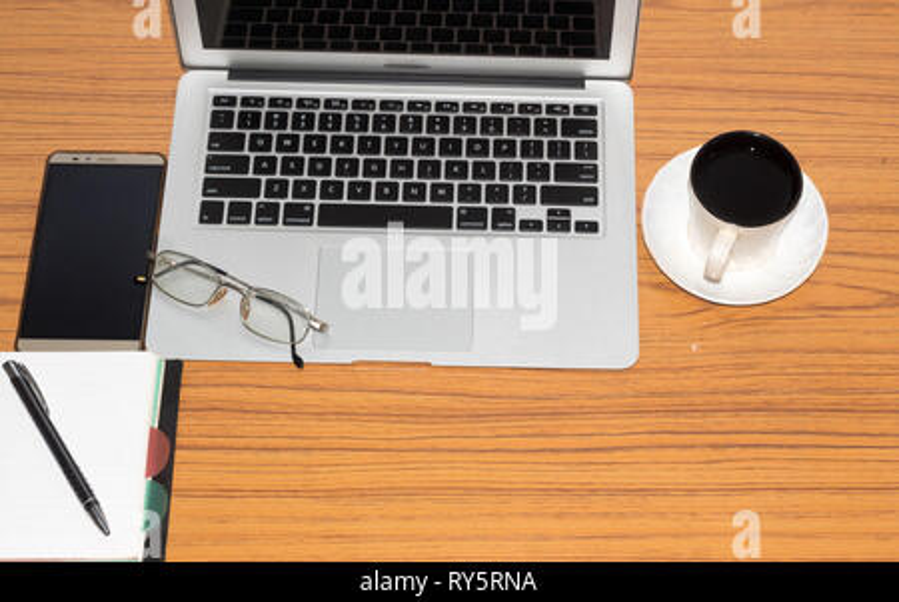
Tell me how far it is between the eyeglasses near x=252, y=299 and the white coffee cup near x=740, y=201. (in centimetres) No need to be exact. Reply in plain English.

Straight-line distance, the eyeglasses near x=252, y=299 to the white coffee cup near x=740, y=201: 33cm.

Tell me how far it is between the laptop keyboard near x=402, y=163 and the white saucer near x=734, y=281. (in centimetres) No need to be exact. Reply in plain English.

Straight-line distance, the laptop keyboard near x=402, y=163 to the white saucer near x=734, y=281: 24cm.

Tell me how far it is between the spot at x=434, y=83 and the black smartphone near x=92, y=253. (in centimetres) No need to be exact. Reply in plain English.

Straight-line distance, the spot at x=434, y=83 to the black smartphone near x=92, y=253: 26cm.

